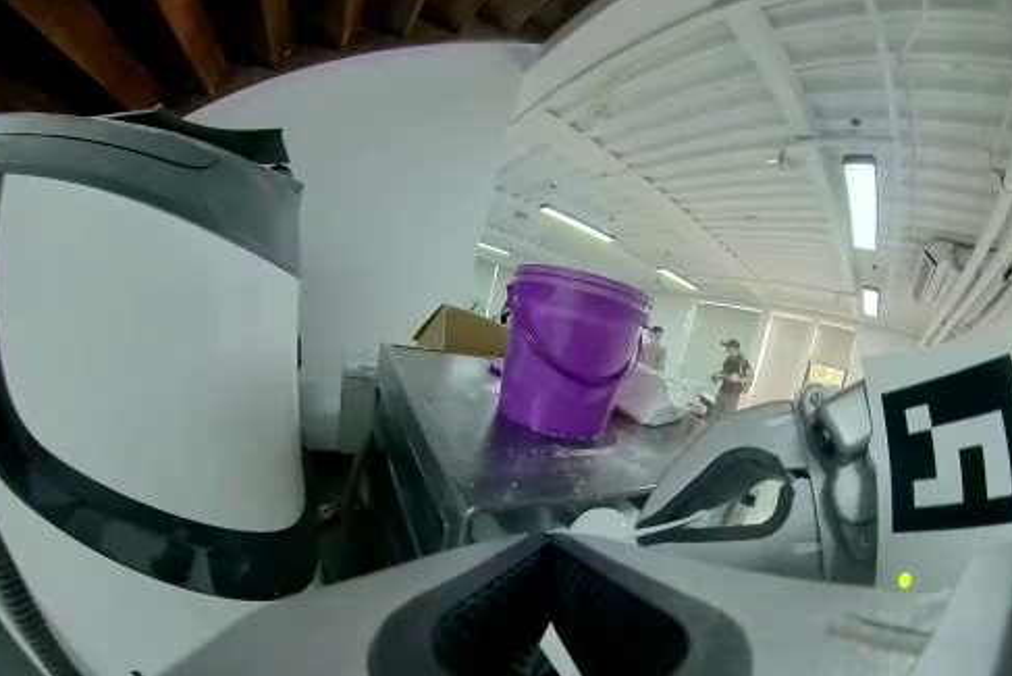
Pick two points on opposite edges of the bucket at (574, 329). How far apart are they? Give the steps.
Actual size ≈ 13.3 cm
Edge pixels: (510, 339), (631, 369)
Size in pixels = √((631 − 510)² + (369 − 339)²) = 125 px
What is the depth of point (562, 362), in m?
0.302
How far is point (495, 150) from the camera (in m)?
1.439
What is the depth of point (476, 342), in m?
1.185
